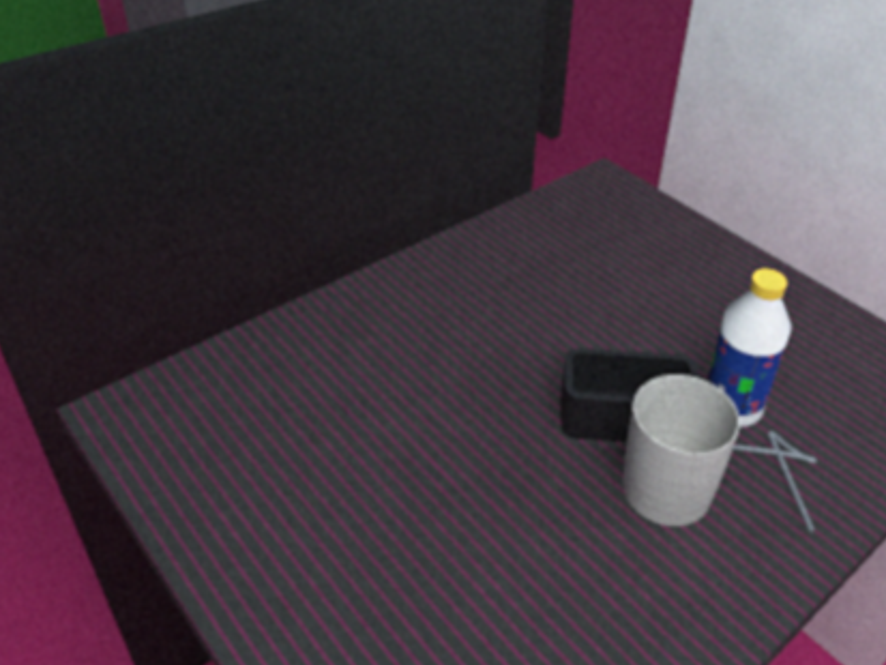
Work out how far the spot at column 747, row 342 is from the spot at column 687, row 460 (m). 0.149
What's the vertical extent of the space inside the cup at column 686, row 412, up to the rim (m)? 0.097
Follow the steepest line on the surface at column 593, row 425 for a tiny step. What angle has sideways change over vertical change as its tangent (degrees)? 0
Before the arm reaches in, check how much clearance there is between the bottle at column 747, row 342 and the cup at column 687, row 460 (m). 0.063
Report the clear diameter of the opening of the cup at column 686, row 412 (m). 0.088
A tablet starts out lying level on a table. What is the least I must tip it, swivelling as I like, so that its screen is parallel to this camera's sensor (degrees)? 47
